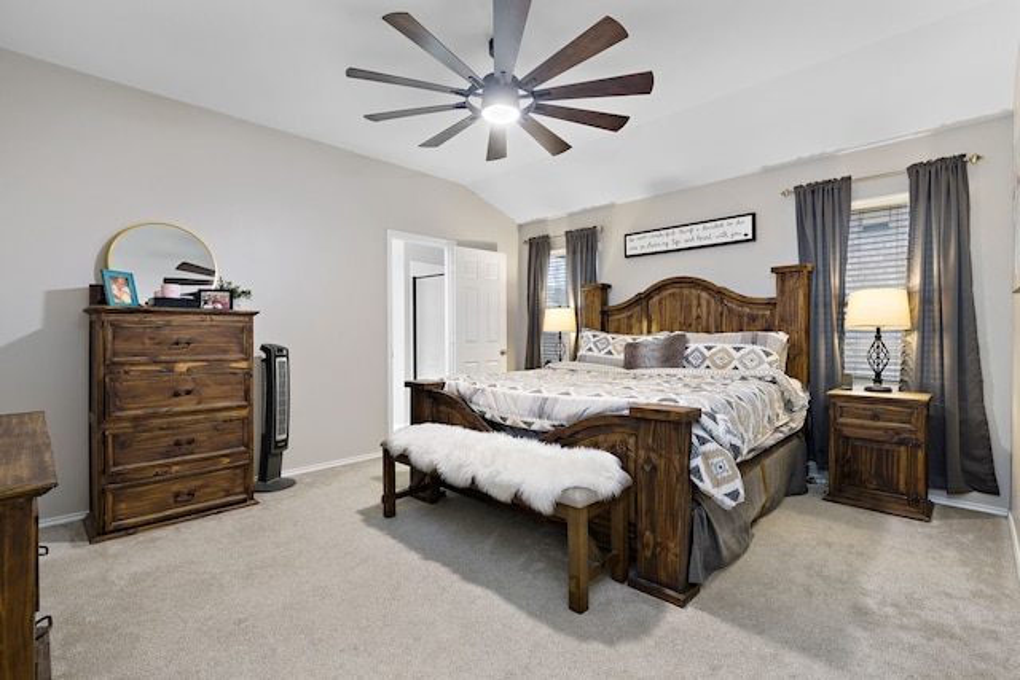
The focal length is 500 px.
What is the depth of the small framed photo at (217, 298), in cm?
331.2
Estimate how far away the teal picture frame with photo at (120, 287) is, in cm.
310.4
